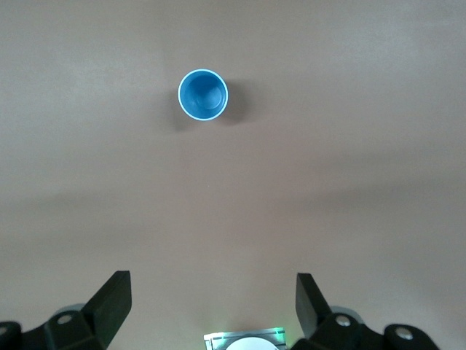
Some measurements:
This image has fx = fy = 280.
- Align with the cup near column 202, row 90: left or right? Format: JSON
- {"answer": "left"}
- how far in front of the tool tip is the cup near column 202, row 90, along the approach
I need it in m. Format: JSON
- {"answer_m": 0.395}
